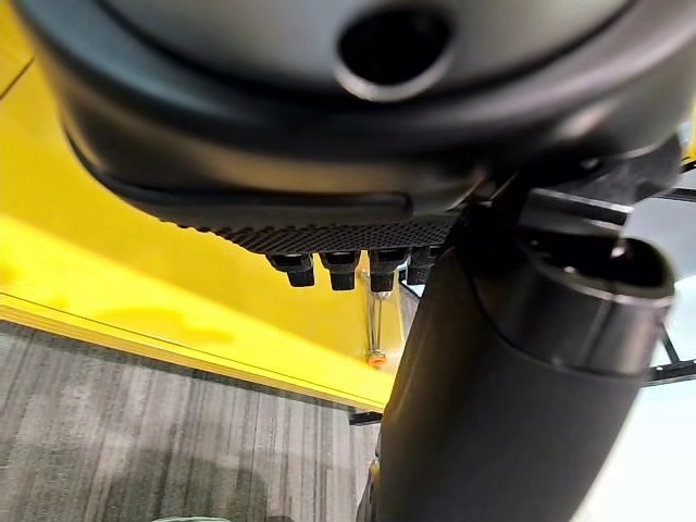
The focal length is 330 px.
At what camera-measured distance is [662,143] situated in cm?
5.5

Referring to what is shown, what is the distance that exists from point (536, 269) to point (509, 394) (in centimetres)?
2.3

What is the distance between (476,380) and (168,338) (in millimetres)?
446

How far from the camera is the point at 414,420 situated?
0.233ft

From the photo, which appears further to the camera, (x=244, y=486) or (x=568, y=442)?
(x=244, y=486)

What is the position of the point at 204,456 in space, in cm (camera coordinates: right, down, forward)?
(-26.3, 30.4, 55.9)

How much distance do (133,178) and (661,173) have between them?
0.093 metres

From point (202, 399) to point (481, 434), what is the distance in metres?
0.617

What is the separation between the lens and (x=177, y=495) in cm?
51.1

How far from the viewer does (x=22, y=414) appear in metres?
0.387

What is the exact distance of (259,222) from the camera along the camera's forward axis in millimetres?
73

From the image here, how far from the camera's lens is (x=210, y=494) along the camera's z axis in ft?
1.826

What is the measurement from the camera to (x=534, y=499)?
0.065 meters

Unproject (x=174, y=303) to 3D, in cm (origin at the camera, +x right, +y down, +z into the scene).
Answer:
(-24.1, 3.8, 42.9)

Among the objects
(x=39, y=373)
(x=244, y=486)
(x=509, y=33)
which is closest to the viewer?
(x=509, y=33)

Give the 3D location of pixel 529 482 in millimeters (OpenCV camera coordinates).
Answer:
(32, 40, 63)

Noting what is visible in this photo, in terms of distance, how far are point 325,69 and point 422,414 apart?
0.065 meters

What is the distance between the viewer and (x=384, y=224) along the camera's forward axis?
0.078 meters

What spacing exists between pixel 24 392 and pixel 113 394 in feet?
0.314

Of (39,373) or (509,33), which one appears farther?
(39,373)

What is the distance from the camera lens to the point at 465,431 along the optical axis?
0.209 ft

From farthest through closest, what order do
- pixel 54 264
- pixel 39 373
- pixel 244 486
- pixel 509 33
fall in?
pixel 244 486 > pixel 39 373 > pixel 54 264 > pixel 509 33
